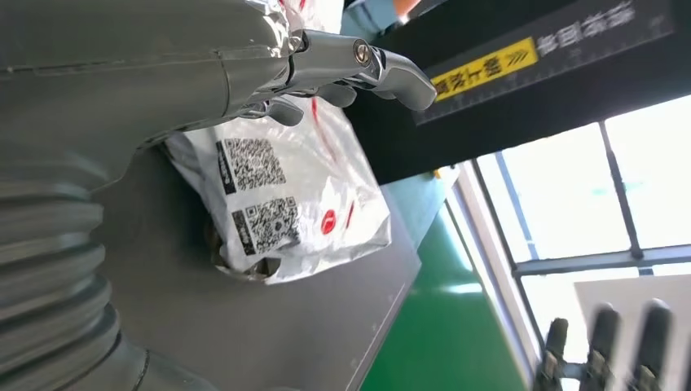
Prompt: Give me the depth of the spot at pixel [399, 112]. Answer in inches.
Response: 14.5 inches

